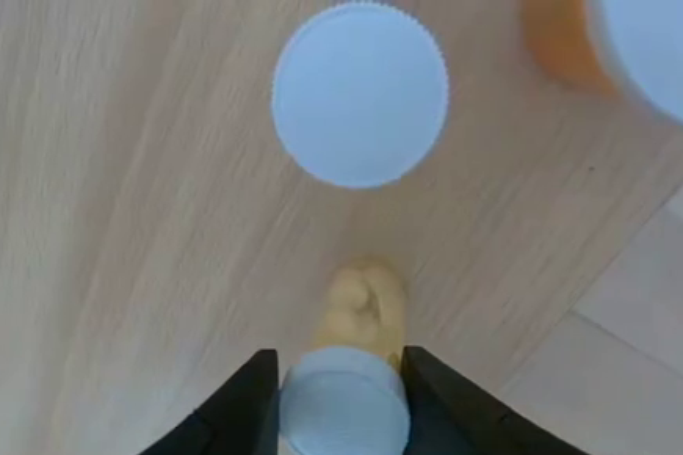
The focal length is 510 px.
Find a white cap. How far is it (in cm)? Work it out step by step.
Location: (361, 85)
Edge pixels: (273, 94), (447, 94)
Size in the image = 447 - 273 = 174 px
Actual size: about 2.6 cm
Depth = focal length * actual size / size in the image = 510 * 2.6 / 174 = 7.6 cm
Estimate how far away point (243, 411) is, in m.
0.08
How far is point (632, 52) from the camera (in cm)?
6.1
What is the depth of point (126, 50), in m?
0.14
